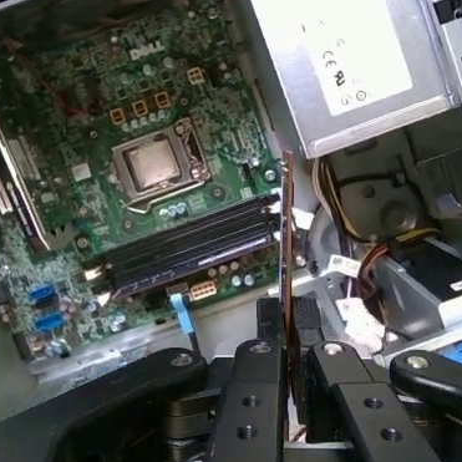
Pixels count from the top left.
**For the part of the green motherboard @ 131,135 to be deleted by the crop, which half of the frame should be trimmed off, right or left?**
left

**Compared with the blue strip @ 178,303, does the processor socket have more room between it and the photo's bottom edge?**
yes

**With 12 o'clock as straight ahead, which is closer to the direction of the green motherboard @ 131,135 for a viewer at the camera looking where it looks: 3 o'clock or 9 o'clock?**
9 o'clock

